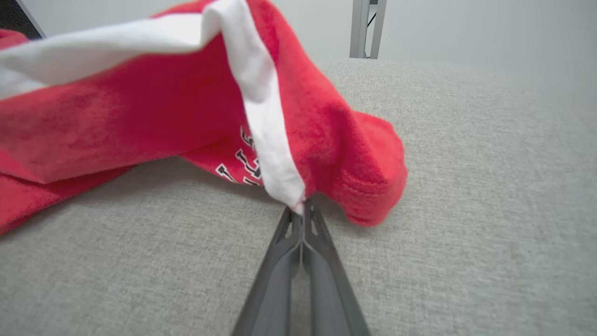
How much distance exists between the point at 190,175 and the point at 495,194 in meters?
0.17

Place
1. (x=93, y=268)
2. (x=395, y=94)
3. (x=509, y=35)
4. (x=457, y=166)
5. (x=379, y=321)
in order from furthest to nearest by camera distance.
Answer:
(x=509, y=35) → (x=395, y=94) → (x=457, y=166) → (x=93, y=268) → (x=379, y=321)

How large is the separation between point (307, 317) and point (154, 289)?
0.218 feet

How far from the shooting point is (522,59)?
0.46 metres

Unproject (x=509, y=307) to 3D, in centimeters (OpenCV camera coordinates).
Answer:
(7.9, 4.5, 8.2)

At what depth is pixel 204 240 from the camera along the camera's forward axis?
11.0 cm

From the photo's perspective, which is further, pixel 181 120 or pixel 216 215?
pixel 216 215

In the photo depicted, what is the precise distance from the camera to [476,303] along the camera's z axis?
8.4cm

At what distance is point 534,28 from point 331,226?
2.102 ft

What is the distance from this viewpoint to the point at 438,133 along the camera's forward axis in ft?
0.50

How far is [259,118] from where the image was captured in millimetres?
77

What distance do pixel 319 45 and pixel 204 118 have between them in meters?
0.55

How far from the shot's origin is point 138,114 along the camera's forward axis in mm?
92

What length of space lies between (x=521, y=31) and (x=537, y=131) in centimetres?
48.4

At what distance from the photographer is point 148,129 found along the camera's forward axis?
100 millimetres

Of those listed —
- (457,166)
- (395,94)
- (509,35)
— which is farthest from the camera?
(509,35)

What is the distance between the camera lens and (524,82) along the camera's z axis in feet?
0.68

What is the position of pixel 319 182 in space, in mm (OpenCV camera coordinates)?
(9, -2, 92)

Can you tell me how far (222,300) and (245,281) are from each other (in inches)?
0.44

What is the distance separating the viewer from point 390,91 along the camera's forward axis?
198 mm

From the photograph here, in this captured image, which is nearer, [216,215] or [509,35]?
[216,215]

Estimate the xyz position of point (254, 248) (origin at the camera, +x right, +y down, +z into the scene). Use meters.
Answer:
(-0.020, 0.028, 0.105)

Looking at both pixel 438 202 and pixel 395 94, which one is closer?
pixel 438 202
